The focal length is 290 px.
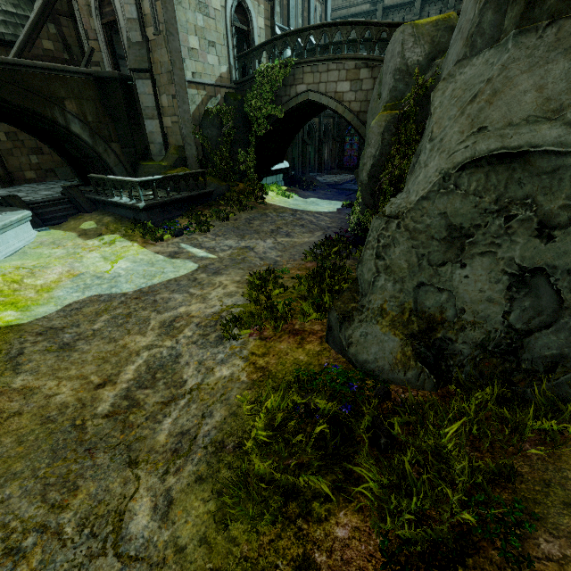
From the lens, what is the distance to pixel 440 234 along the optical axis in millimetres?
4125

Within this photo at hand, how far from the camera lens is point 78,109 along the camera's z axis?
1234 centimetres

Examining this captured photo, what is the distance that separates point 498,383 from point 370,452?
61.5 inches

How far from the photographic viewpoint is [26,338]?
5758 mm

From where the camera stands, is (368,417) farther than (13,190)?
No

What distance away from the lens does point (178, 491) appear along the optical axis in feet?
11.8

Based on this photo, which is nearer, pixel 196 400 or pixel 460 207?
pixel 460 207

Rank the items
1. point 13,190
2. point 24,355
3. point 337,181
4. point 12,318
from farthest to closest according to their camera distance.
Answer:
point 337,181 → point 13,190 → point 12,318 → point 24,355

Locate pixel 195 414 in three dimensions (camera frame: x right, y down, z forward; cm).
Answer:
(-145, 208, 461)

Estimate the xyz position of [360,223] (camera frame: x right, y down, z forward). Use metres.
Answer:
(3.11, -2.56, 11.79)

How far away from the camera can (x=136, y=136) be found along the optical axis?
1462cm

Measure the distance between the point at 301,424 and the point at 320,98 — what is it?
1483 centimetres

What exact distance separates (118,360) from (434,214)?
6239mm

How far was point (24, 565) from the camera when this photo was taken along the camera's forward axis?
2.99m

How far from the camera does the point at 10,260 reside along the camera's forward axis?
8953 mm

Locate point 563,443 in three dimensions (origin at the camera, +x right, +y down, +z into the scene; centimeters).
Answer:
(243, 138, 249)

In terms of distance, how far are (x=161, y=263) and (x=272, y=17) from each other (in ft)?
56.9

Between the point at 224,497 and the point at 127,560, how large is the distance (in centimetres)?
124

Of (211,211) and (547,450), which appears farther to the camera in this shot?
(211,211)

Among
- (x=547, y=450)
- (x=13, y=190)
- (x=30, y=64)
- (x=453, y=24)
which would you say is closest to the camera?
(x=547, y=450)

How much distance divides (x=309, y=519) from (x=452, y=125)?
5101 millimetres

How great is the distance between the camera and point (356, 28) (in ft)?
39.5

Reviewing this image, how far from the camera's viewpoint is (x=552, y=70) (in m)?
3.14
